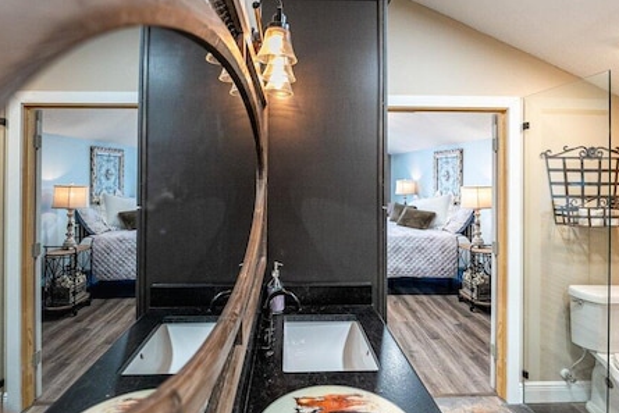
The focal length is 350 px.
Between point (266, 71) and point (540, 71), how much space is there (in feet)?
6.68

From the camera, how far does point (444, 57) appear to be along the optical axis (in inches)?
88.6

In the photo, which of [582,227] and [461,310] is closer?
[582,227]

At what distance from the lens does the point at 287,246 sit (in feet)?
5.85

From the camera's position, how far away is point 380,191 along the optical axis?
1786 millimetres

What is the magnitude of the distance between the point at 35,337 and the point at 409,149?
758 centimetres

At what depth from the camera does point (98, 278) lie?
39cm

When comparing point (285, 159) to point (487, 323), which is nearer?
point (285, 159)

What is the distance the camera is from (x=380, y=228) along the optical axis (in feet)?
5.88

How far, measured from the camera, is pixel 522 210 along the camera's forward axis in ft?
7.63

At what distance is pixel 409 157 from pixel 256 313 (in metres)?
6.89

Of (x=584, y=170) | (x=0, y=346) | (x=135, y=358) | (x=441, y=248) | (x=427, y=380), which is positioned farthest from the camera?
(x=441, y=248)

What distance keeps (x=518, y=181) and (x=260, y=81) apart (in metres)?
1.92

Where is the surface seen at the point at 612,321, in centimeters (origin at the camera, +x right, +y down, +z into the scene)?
(193, 73, 225)

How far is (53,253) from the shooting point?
0.31 metres

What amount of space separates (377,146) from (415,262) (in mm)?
3297

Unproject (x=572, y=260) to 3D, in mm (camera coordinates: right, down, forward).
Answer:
(1732, 350, 2298)

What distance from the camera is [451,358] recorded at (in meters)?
2.99

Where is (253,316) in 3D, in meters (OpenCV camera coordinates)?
(-0.19, 0.37, 1.24)

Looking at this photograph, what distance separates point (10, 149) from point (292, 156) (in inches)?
62.0

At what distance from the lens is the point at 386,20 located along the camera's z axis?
175 centimetres

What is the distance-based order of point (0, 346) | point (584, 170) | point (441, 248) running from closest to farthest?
point (0, 346) < point (584, 170) < point (441, 248)

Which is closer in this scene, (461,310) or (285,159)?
(285,159)
